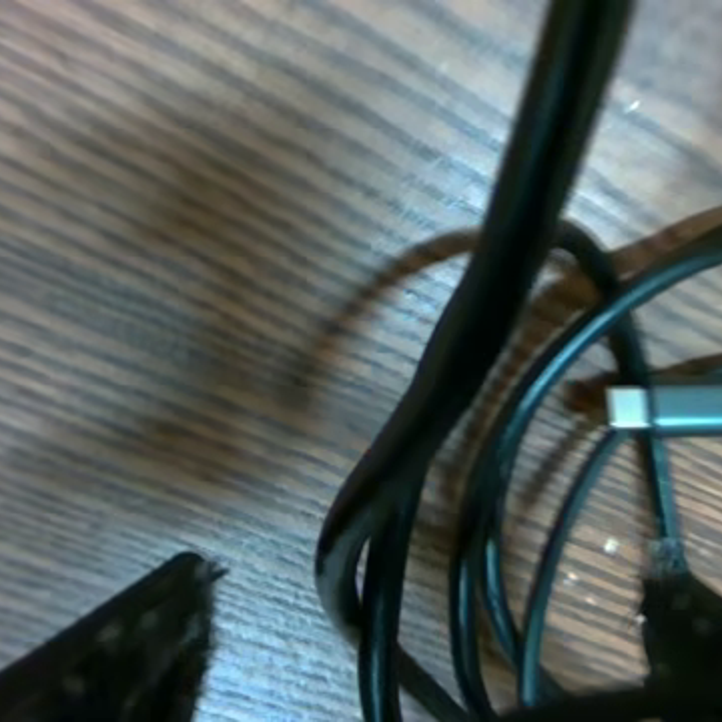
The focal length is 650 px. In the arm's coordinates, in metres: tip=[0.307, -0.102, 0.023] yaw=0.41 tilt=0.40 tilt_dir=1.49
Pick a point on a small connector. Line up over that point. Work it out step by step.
Small connector: pixel (682, 410)
Where the gripper would land: (404, 529)
Offset right in the picture ≈ 0.051 m
Offset up in the picture ≈ 0.022 m
Picture right, in the arm's axes = (cos(yaw), sin(yaw)) = (cos(0.41), sin(0.41)) = (0.917, 0.399)
Picture up, in the arm's axes = (-sin(yaw), cos(yaw)) = (-0.399, 0.917)
Move = offset right * picture right + offset up * picture up = 0.051 * (0.917, 0.399) + 0.022 * (-0.399, 0.917) = (0.038, 0.041) m
Goal = tip + move = (0.307, -0.102) + (0.038, 0.041) = (0.345, -0.061) m
Length of the move = sqrt(0.038^2 + 0.041^2) = 0.056 m
Lined up to begin with (within 0.02 m)? 0.056 >= 0.02, so no
